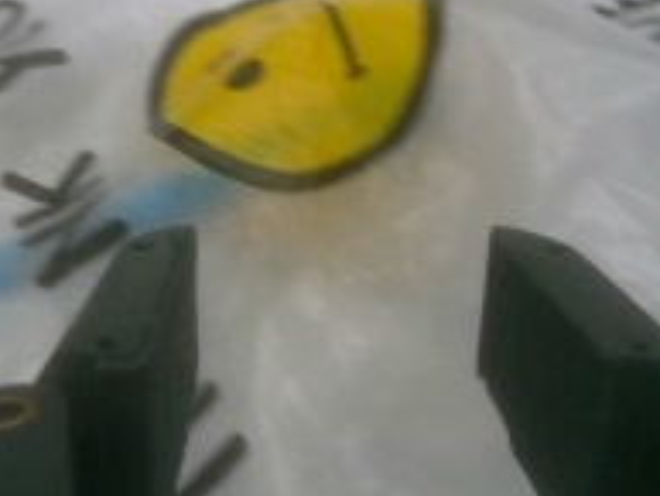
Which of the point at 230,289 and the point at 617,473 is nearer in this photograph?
the point at 617,473

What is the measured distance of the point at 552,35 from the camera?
260 millimetres

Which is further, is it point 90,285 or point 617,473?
point 90,285

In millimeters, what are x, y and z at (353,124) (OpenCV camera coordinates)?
(7, -35, 214)

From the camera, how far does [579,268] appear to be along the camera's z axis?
3.65 inches

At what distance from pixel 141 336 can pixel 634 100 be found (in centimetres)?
21.1

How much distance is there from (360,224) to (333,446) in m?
0.07

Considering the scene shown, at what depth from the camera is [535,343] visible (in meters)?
0.09

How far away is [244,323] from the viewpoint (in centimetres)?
20.5

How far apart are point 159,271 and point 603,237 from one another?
158 millimetres

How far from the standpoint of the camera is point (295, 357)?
0.657 ft

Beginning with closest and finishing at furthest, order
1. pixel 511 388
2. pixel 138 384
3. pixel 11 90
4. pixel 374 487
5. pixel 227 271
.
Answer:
1. pixel 138 384
2. pixel 511 388
3. pixel 374 487
4. pixel 227 271
5. pixel 11 90

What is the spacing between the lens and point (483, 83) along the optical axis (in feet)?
0.82

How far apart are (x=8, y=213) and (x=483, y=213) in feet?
0.48

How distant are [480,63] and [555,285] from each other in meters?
0.18

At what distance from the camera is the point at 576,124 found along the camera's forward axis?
0.24m

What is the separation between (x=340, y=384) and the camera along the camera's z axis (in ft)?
0.64

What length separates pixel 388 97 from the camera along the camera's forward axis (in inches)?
8.52

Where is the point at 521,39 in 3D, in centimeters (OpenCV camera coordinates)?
(6.6, -7.2, 26.0)

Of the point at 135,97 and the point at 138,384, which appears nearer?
the point at 138,384

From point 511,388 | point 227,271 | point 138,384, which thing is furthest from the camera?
point 227,271

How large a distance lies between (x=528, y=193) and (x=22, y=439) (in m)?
0.19

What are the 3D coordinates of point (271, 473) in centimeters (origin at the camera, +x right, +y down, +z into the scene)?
(-1.5, 5.6, 18.4)
